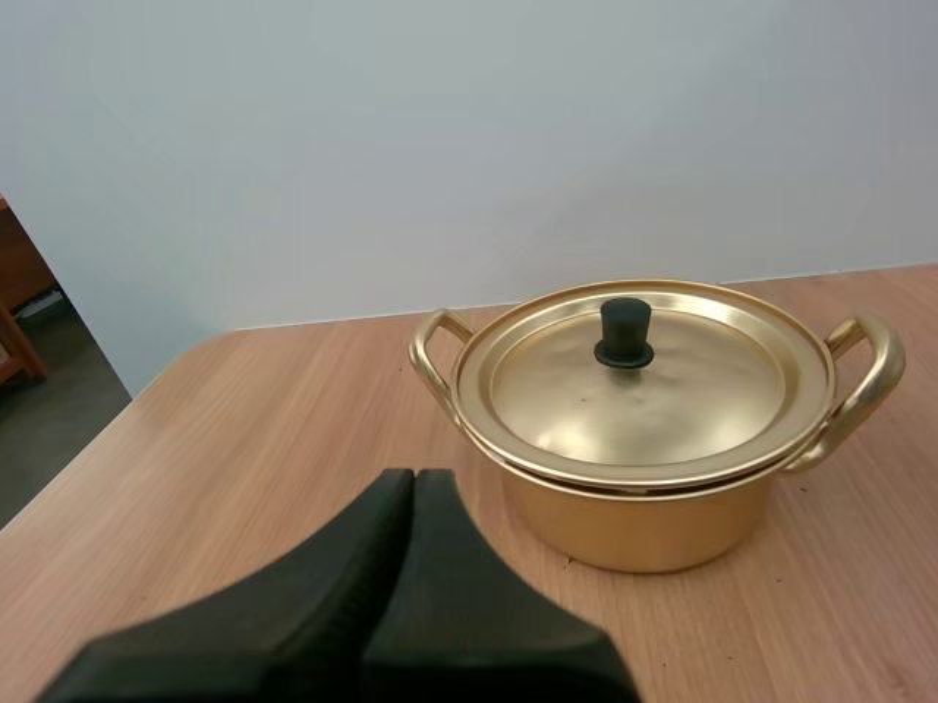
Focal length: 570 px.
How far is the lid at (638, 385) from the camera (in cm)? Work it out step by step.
True span ≈ 16.1 cm
Edges: (456, 385), (834, 385)
Span in the image = 834 - 456 = 378 px
Distance from the camera = focal length × true span / span in the image = 570 × 16.1 / 378 = 24.3 cm
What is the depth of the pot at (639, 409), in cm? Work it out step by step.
True span ≈ 15.9 cm
Edges: (456, 425), (858, 425)
Span in the image = 858 - 456 = 402 px
Distance from the camera = focal length × true span / span in the image = 570 × 15.9 / 402 = 22.5 cm
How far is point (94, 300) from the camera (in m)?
0.54
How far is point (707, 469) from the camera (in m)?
0.20
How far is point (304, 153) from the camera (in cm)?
44.3
